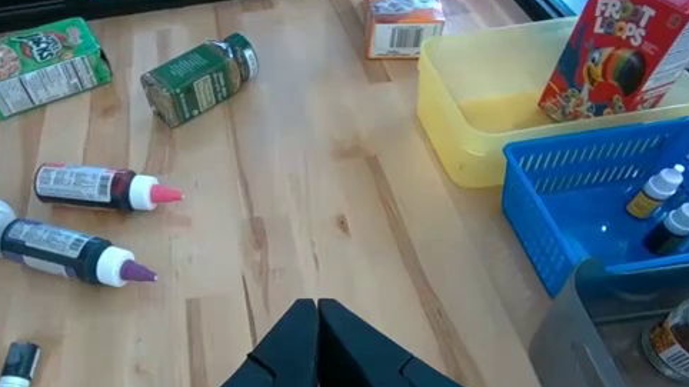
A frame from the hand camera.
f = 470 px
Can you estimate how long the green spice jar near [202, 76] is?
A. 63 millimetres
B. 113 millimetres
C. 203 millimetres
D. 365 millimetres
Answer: B. 113 millimetres
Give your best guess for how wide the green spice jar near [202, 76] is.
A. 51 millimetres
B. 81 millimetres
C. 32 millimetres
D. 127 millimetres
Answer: A. 51 millimetres
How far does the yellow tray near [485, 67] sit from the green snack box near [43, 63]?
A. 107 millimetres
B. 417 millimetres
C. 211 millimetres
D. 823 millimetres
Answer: B. 417 millimetres
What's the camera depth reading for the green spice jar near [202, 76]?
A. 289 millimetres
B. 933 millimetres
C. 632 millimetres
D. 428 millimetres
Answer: D. 428 millimetres
